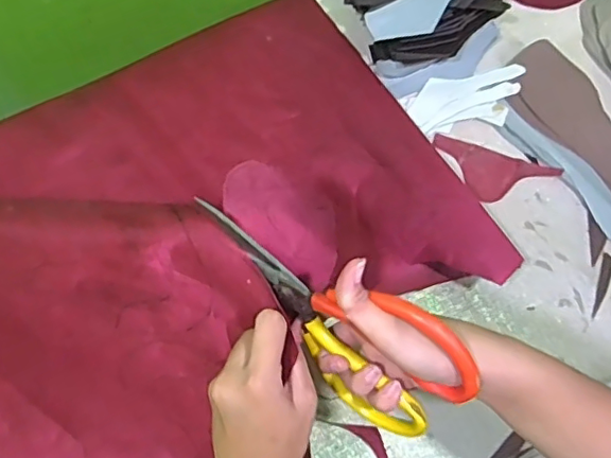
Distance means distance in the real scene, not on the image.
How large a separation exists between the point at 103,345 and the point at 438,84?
48.0cm

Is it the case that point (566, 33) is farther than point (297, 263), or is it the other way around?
point (566, 33)

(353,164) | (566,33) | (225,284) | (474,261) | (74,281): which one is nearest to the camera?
(225,284)

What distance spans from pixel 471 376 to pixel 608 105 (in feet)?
1.654

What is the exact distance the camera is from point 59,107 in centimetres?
74.5

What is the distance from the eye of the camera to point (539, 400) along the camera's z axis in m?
0.360

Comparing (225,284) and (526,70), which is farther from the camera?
(526,70)

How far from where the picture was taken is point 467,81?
0.728 m

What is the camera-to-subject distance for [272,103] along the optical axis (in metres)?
0.716

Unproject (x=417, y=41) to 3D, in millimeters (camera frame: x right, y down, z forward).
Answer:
(124, -209, 677)

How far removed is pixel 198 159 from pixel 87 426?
0.311 m

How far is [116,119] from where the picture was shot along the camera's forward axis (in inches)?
28.57

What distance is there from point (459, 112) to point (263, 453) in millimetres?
489

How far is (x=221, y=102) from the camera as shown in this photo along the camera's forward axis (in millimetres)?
727

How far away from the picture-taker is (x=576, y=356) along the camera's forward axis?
0.625 metres

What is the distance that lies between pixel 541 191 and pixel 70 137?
547 mm

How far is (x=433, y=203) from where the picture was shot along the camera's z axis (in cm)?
62.8

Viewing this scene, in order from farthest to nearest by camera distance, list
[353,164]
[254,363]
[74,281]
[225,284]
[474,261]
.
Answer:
[353,164] → [474,261] → [74,281] → [225,284] → [254,363]

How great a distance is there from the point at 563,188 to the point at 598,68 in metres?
0.163

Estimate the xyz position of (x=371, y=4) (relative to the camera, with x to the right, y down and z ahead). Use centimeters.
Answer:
(7.3, -24.9, 67.2)

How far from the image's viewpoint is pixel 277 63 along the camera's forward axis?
735 millimetres

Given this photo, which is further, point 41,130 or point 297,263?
point 41,130

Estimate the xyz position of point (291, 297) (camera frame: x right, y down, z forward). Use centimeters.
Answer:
(-1.0, 4.5, 39.9)
